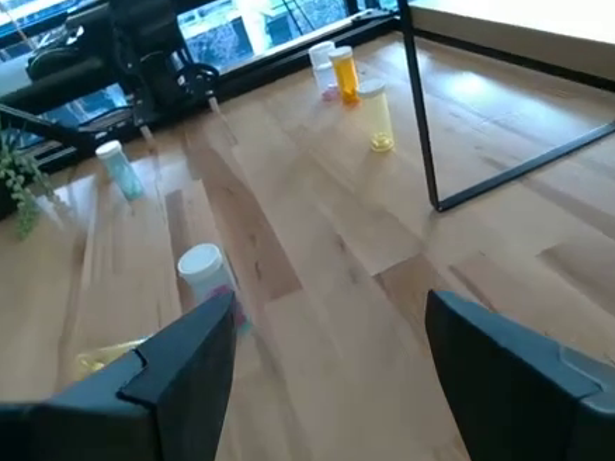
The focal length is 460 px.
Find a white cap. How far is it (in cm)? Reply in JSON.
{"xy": [200, 262], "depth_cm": 27.0}
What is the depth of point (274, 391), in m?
0.26
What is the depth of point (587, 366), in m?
0.07
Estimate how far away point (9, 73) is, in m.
1.10
